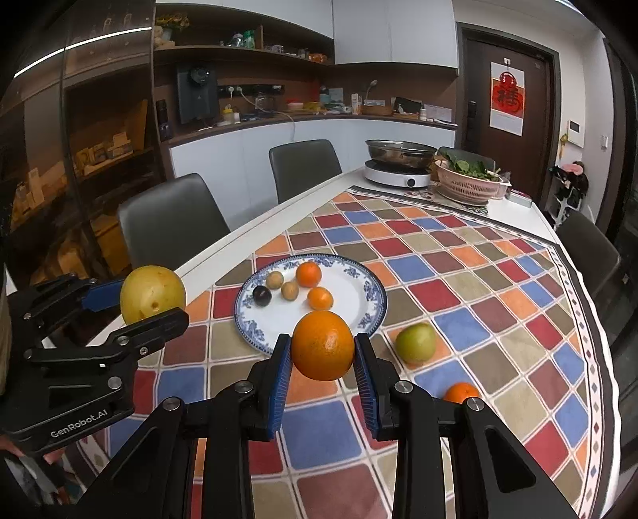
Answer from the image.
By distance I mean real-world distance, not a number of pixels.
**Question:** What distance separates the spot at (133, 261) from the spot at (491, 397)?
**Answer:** 952 mm

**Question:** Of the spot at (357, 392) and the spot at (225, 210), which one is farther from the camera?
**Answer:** The spot at (225, 210)

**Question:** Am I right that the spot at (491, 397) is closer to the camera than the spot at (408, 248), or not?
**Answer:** Yes

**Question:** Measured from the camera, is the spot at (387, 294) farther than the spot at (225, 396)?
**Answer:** Yes

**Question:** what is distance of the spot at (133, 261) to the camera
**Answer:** 643 mm

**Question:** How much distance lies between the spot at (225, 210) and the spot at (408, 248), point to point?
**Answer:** 908 mm

